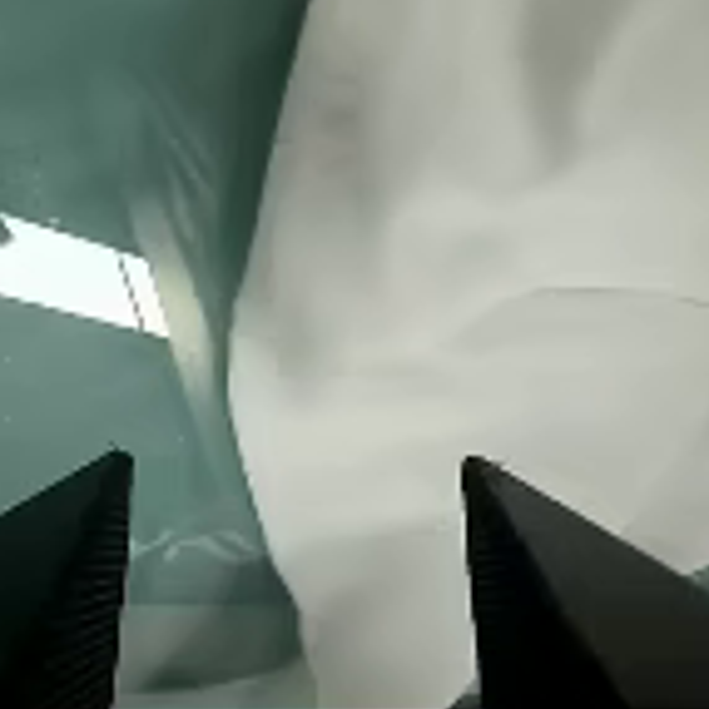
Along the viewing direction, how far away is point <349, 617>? 32.0 cm.
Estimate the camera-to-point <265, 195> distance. 19.3 cm.
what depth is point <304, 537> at 27.7 cm.
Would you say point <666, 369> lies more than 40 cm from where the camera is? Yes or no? No.
